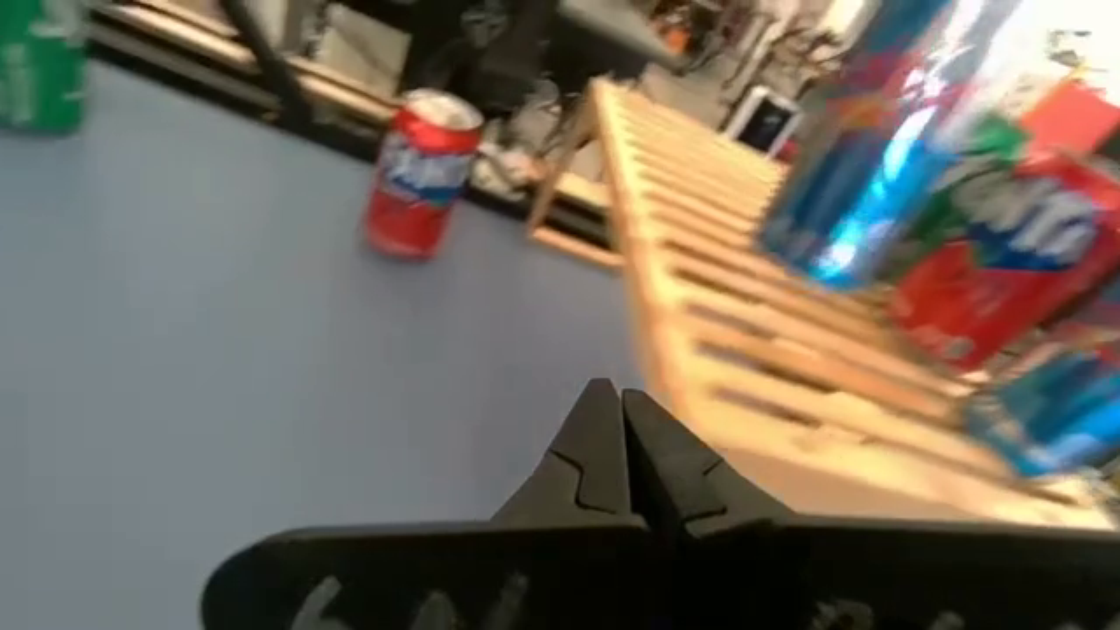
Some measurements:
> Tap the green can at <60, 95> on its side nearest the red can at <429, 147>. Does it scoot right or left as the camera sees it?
left
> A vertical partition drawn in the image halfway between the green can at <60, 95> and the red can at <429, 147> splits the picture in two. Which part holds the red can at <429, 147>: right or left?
right
